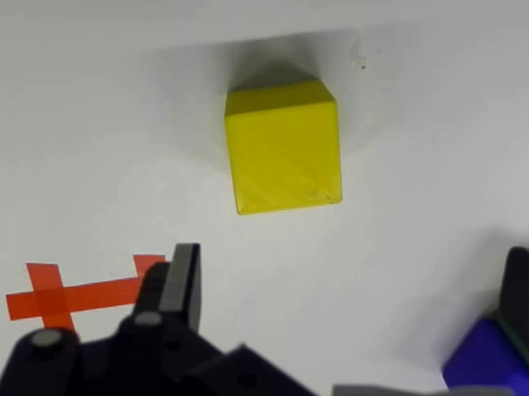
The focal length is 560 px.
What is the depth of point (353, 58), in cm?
28.4
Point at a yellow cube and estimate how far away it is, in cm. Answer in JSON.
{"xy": [279, 118], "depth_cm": 24.4}
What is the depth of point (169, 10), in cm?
27.6
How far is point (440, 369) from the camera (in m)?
0.358
